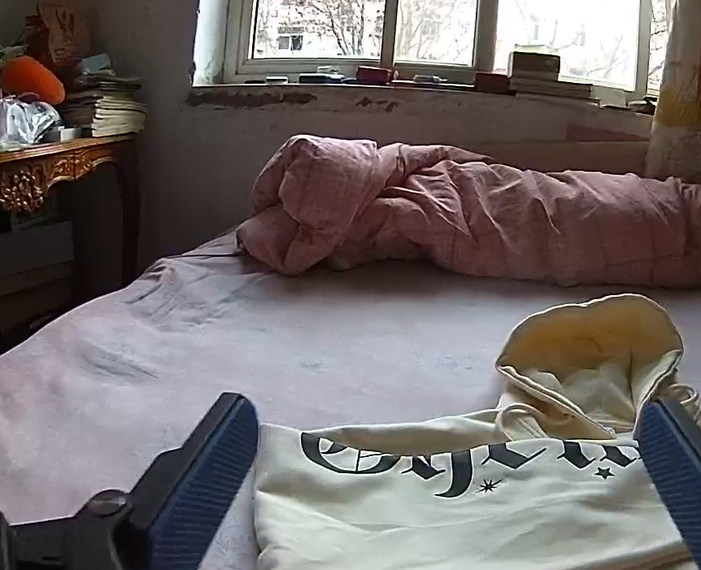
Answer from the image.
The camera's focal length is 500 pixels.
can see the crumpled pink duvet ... yes
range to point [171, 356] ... 59.4 cm
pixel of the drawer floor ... not in view
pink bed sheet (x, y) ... [82, 367]
